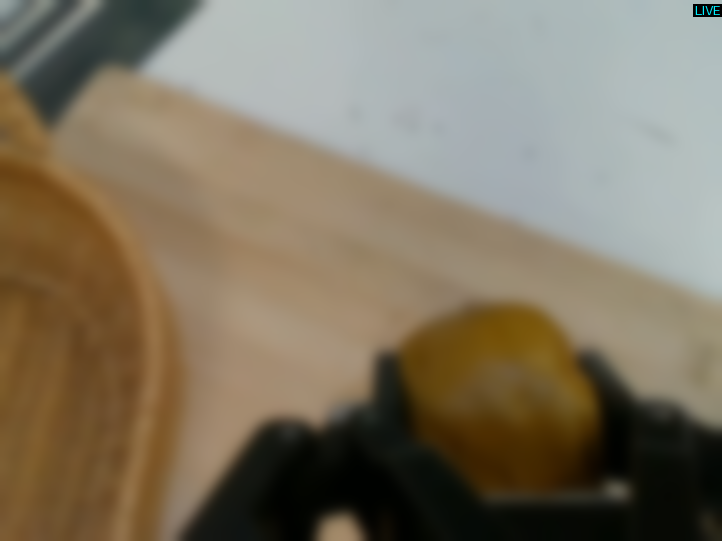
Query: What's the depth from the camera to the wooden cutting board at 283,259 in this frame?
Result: 37.0 centimeters from the camera.
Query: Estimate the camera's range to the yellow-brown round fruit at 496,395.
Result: Maybe 14.5 centimeters.
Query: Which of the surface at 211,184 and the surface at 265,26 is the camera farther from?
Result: The more distant is the surface at 265,26.
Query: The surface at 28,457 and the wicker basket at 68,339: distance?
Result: About 5.8 centimeters apart.
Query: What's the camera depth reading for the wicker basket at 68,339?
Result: I'd say 34.7 centimeters.
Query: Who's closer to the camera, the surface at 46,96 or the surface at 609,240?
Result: The surface at 609,240 sits closer.
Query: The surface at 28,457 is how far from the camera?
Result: 32.4 centimeters or so.
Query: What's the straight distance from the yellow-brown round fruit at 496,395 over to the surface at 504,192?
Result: Somewhere around 26.5 centimeters.
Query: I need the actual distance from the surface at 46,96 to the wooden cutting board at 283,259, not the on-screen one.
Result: I get 22.1 centimeters.
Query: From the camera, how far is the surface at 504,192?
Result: Roughly 39.4 centimeters from the viewpoint.
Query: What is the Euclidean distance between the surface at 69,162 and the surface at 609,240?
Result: approx 30.9 centimeters
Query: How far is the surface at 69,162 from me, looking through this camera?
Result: I'd say 39.8 centimeters.
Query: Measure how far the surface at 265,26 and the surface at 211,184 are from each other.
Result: 13.5 centimeters or so.
